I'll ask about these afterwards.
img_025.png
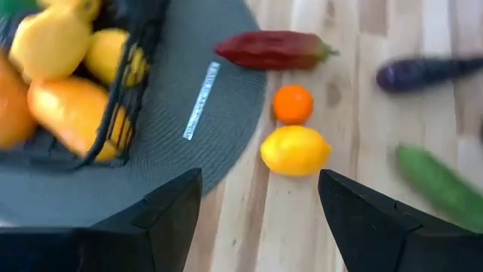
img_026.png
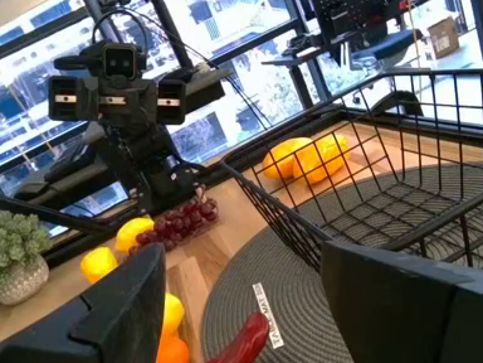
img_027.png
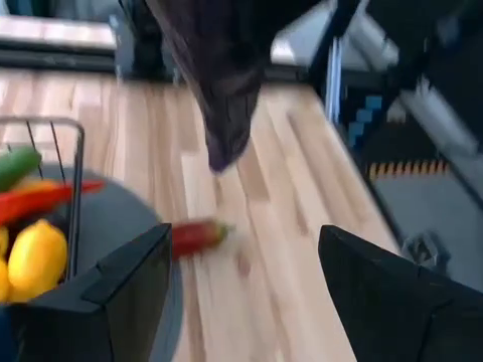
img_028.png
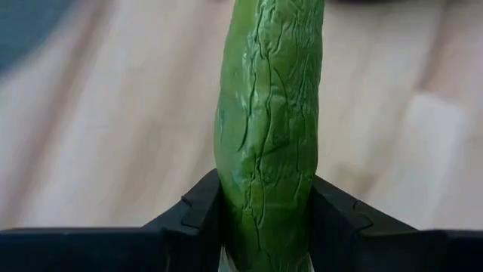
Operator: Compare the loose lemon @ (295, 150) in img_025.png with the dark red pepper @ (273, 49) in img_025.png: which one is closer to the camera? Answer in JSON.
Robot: {"answer": "loose lemon"}
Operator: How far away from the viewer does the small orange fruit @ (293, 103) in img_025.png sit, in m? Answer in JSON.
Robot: {"answer_m": 0.257}
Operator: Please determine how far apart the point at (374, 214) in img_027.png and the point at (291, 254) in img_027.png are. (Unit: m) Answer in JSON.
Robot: {"answer_m": 0.175}
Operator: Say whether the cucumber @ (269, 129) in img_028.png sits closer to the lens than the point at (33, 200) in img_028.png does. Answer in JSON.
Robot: {"answer": true}
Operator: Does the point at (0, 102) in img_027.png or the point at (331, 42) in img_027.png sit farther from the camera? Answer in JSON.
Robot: {"answer": "point at (331, 42) in img_027.png"}
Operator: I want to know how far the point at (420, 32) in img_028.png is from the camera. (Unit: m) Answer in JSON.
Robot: {"answer_m": 0.175}
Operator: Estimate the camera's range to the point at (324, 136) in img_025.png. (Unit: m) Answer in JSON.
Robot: {"answer_m": 0.276}
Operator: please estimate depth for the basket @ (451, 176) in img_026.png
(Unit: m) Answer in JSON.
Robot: {"answer_m": 0.471}
